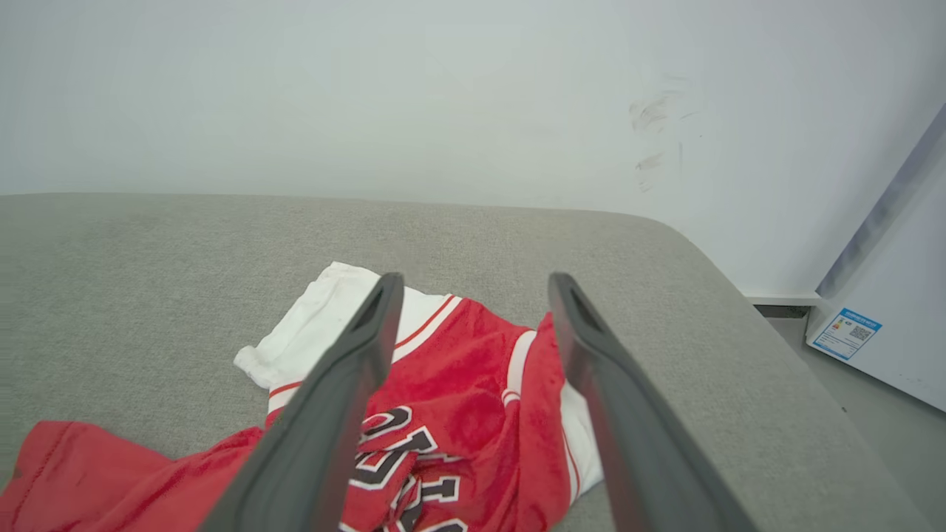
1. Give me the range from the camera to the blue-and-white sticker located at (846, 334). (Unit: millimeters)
685mm
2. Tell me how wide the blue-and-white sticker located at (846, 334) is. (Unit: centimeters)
10.0cm
